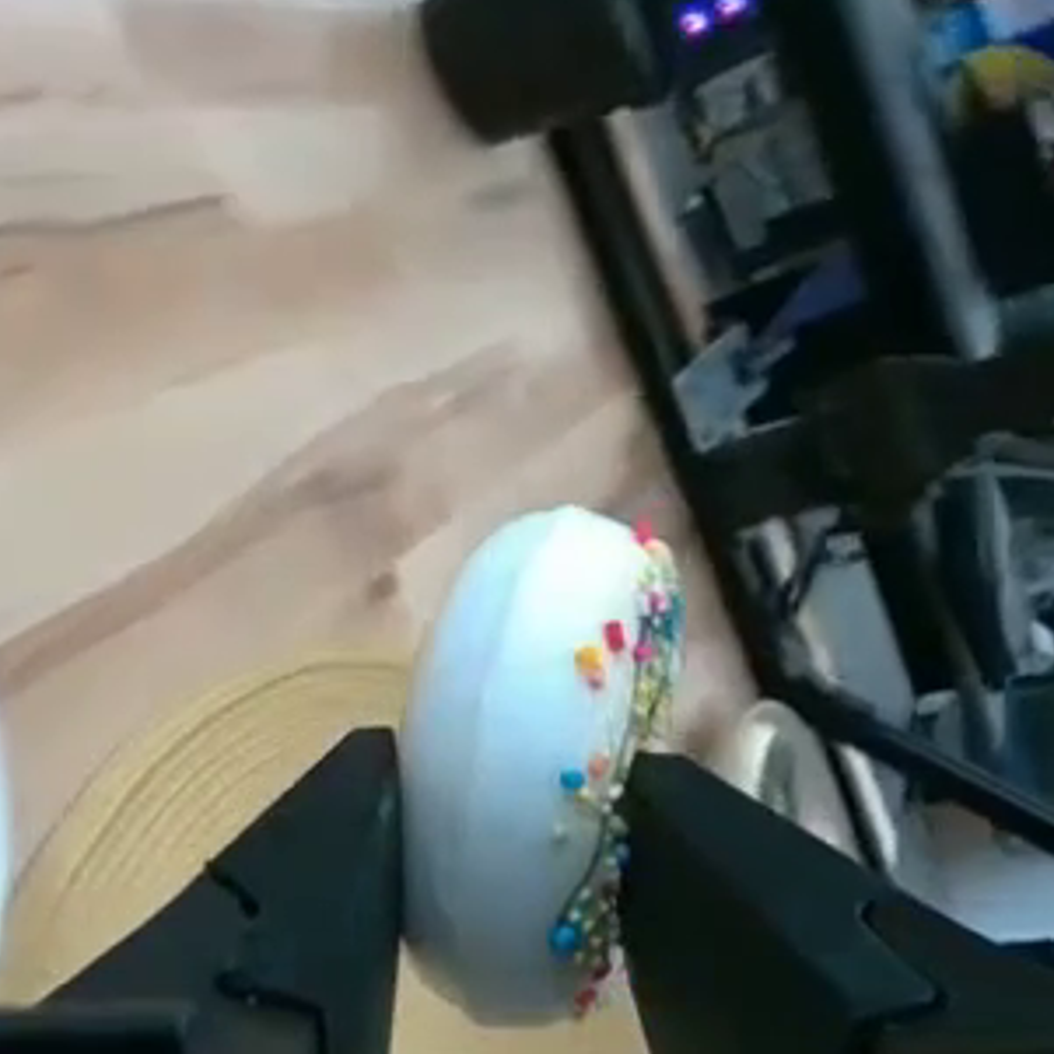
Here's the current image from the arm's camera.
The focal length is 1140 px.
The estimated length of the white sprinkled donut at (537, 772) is 4.5 centimeters.
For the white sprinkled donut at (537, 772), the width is 1.9 centimeters.
